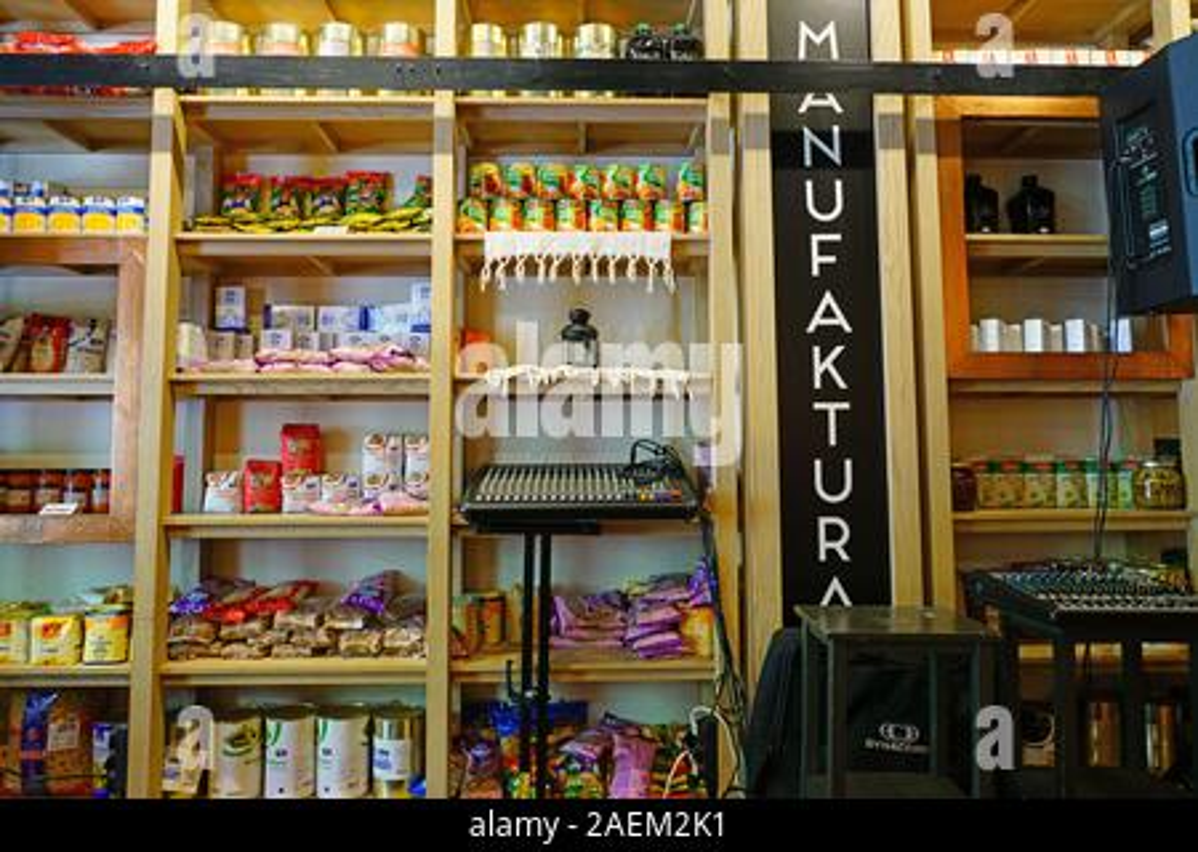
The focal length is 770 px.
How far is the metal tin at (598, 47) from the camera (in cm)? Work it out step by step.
Endpoints: (595, 22), (595, 96)
Real span ≈ 22.0 cm
Span in the image = 96 - 22 = 74 px
Distance from the camera = focal length × real span / span in the image = 770 × 22.0 / 74 = 228.9 cm
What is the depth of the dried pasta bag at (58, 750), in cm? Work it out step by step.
Endpoints: (54, 690), (54, 796)
Real span ≈ 29.7 cm
Span in the image = 796 - 690 = 106 px
Distance from the camera = focal length × real span / span in the image = 770 × 29.7 / 106 = 215.7 cm
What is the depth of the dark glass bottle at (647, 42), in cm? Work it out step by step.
Endpoints: (623, 44), (667, 44)
Real span ≈ 12.6 cm
Span in the image = 667 - 623 = 44 px
Distance from the camera = focal length × real span / span in the image = 770 × 12.6 / 44 = 220.5 cm
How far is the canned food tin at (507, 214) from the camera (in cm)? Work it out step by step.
Endpoints: (505, 197), (505, 231)
Real span ≈ 9.8 cm
Span in the image = 231 - 197 = 34 px
Distance from the camera = focal length × real span / span in the image = 770 × 9.8 / 34 = 221.9 cm
